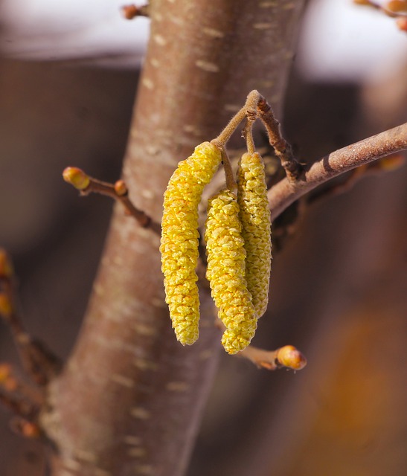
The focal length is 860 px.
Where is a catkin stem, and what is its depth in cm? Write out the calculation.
Position in the image: (237, 118)
Endpoints: (216, 145), (258, 91)
Size in the image = sqrt((258 - 216)**2 + (145 - 91)**2) = 68 px
Physical size ~ 1.3 cm
Depth = focal length * physical size / size in the image = 860 * 1.3 / 68 = 16.4 cm
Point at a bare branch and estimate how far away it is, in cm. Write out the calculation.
Position in the image: (109, 191)
Endpoints: (65, 169), (159, 226)
Size in the image = sqrt((159 - 65)**2 + (226 - 169)**2) = 110 px
Physical size ~ 2.7 cm
Depth = focal length * physical size / size in the image = 860 * 2.7 / 110 = 21.1 cm
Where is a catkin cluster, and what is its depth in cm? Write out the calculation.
Position in the image: (222, 246)
Endpoints: (212, 143), (228, 352)
Size in the image = sqrt((228 - 212)**2 + (352 - 143)**2) = 210 px
Physical size ~ 4.2 cm
Depth = focal length * physical size / size in the image = 860 * 4.2 / 210 = 17.2 cm
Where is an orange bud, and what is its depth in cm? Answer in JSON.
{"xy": [291, 358], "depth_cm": 20.3}
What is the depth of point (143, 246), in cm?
25.6
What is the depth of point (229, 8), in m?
0.22
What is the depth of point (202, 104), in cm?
23.3
